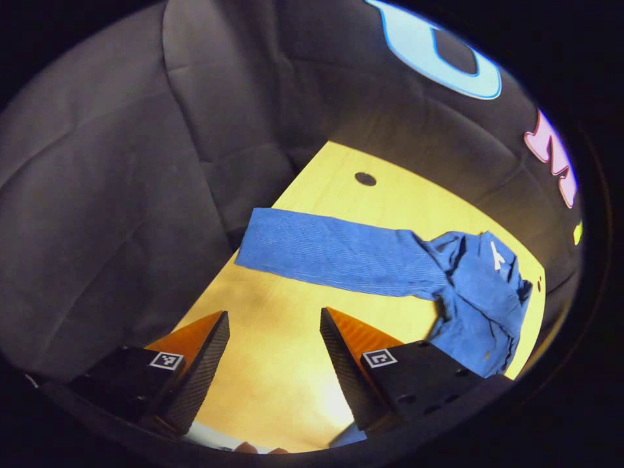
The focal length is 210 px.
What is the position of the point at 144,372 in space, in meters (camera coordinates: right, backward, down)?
(-0.062, -0.043, 0.063)

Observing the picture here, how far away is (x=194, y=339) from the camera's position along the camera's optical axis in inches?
3.48

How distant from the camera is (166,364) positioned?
0.05 meters

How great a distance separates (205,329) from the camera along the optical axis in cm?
10.3

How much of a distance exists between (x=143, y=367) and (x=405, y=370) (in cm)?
10.8

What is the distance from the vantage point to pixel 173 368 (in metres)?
0.05

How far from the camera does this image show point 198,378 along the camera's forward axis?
0.06 m

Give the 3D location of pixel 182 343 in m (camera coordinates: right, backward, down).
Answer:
(-0.067, -0.082, 0.069)

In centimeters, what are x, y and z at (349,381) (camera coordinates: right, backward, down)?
(2.3, -7.5, 7.9)

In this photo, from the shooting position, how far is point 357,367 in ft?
0.24

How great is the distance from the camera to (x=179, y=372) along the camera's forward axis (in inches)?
2.12

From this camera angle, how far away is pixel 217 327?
0.11 metres

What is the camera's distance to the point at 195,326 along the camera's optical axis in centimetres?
10.5
